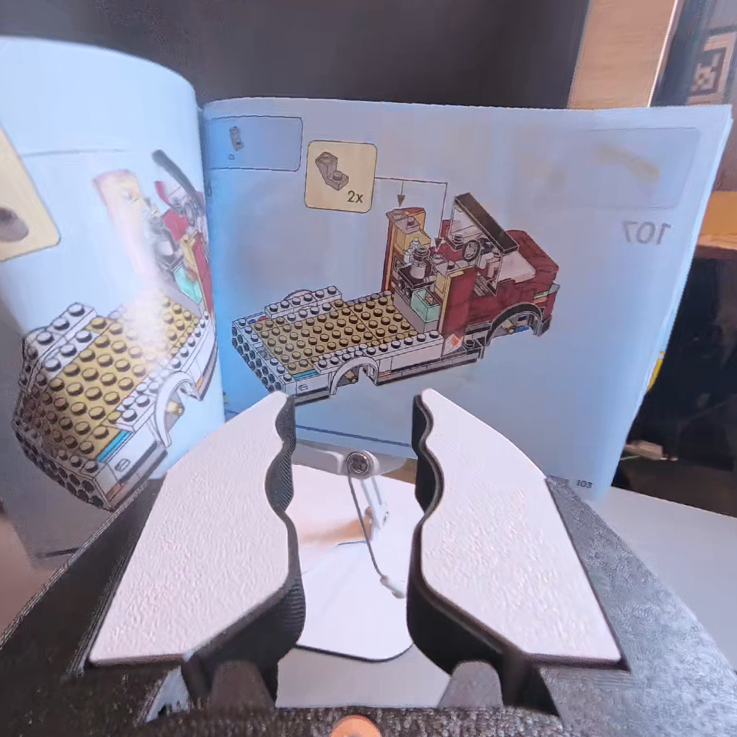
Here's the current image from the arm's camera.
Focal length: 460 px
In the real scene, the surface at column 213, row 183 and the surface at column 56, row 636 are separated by 17.3cm, point to point.
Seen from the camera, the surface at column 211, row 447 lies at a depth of 10.0cm.
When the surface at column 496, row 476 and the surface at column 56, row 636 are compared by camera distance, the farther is the surface at column 496, row 476.
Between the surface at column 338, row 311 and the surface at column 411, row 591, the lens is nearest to the surface at column 411, row 591.
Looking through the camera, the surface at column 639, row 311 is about 15.5cm away.
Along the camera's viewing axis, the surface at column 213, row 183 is 19.1cm out.
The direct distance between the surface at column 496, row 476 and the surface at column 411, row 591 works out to 3.2cm.
